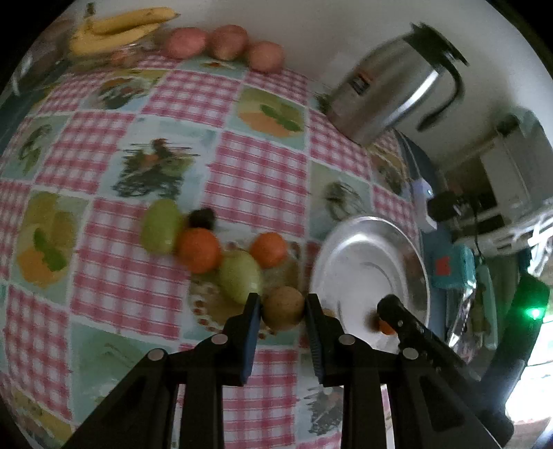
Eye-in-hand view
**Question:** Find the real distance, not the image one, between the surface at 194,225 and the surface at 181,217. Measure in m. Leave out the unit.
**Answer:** 0.015

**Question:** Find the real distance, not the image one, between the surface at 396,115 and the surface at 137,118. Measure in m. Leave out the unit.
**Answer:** 0.393

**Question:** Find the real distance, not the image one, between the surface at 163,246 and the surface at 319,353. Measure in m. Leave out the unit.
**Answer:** 0.143

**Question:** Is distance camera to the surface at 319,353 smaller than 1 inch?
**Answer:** Nope

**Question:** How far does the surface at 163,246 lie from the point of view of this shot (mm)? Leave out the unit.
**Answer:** 155

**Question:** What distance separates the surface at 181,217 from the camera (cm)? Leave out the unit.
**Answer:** 17.2

